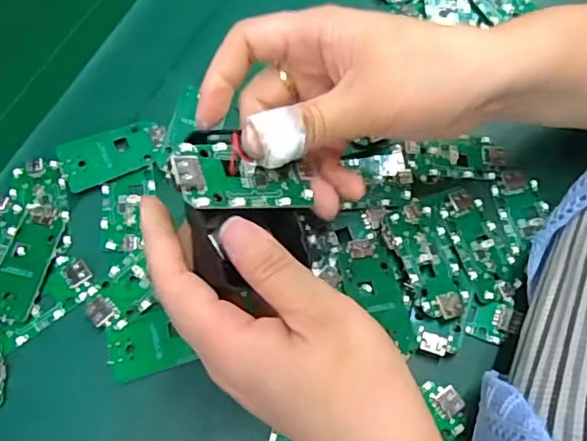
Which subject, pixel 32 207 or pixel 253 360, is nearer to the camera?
pixel 253 360

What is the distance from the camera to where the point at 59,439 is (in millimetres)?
269

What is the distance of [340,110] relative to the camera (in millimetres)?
223

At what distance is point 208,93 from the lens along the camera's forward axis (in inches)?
9.65

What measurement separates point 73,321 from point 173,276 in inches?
4.64

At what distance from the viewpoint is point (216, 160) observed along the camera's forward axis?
0.223m

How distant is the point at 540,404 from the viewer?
21.8 cm

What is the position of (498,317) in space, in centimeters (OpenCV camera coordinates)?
(11.2, 5.3, 30.0)

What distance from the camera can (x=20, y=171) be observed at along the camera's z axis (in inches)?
12.74

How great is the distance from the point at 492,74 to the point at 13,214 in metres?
0.260

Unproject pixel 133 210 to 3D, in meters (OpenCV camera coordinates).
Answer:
(-0.092, -0.006, 0.317)

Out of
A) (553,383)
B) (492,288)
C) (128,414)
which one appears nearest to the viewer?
(553,383)

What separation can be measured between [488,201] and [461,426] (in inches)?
5.06

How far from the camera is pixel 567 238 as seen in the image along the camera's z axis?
0.256 meters

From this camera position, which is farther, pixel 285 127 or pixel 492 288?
pixel 492 288

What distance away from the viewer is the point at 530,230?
12.59 inches

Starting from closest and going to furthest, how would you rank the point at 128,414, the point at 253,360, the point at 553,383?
1. the point at 253,360
2. the point at 553,383
3. the point at 128,414

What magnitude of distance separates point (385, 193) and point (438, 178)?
39 mm

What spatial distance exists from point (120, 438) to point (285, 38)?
0.206 meters

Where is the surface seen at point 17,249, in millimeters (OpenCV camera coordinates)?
(-153, 16, 303)

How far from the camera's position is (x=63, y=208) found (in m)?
0.317

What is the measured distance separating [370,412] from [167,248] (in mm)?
97

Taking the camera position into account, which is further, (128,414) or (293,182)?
(128,414)
